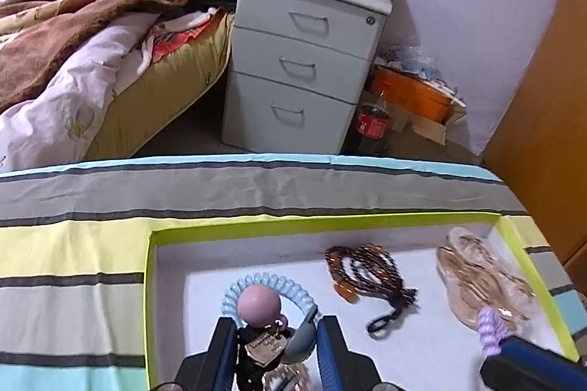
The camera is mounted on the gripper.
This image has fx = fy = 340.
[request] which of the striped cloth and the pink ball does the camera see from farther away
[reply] the striped cloth
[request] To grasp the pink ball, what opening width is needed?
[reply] 1.5 cm
